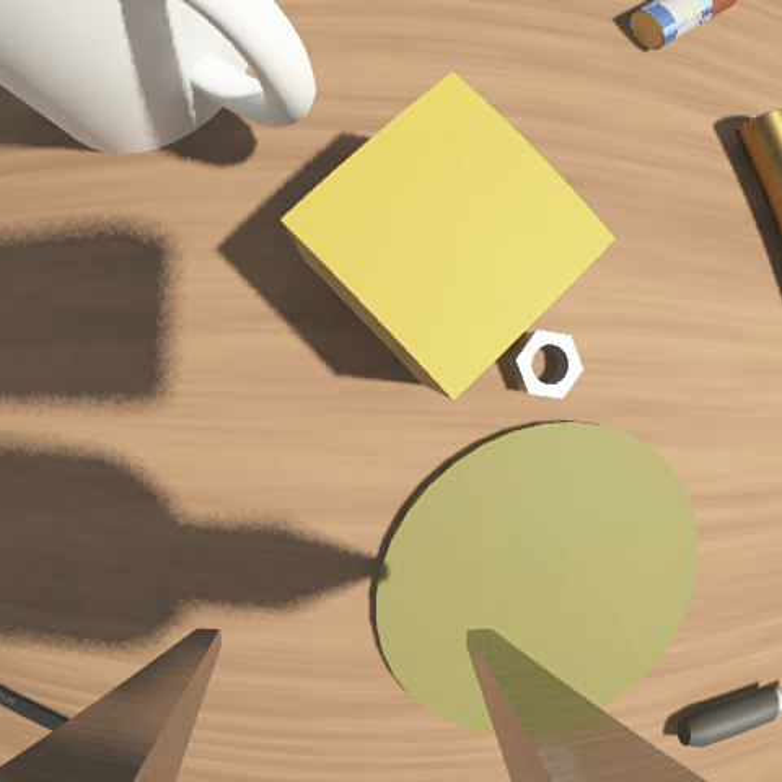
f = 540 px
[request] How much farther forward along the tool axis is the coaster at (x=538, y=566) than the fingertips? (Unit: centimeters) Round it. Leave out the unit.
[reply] 4
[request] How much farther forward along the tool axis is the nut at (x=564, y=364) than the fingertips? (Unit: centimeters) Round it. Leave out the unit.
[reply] 4
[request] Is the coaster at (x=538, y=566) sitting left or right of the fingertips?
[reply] right
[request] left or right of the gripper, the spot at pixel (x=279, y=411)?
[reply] left
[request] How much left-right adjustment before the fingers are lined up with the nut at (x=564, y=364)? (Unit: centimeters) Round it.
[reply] right by 6
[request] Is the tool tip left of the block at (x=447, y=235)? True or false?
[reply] True.
